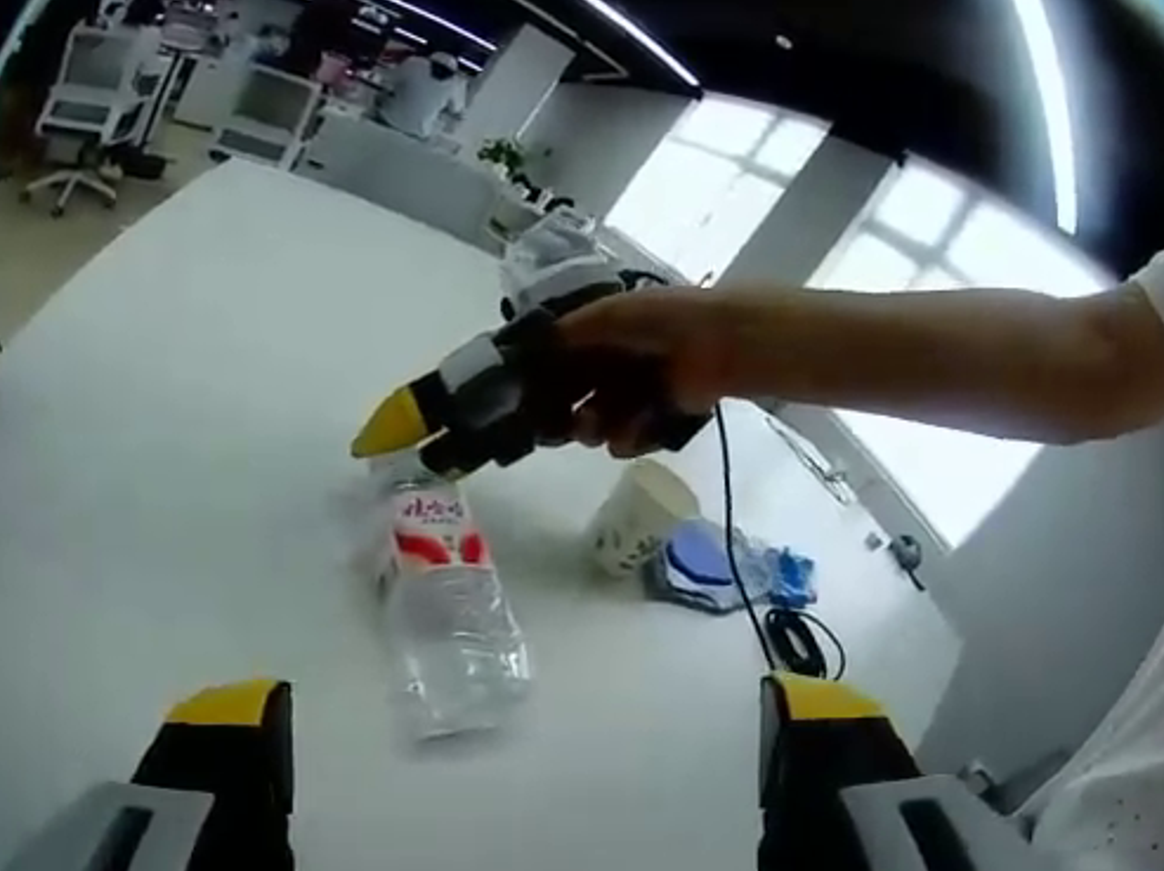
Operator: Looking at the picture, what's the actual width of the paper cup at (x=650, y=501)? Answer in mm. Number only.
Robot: 55
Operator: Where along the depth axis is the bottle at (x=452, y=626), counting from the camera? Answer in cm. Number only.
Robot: 21.6
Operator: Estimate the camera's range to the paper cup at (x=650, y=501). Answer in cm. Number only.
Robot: 34.2
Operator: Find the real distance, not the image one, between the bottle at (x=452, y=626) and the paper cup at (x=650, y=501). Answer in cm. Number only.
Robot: 18.1
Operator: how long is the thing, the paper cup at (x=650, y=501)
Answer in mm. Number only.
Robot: 91
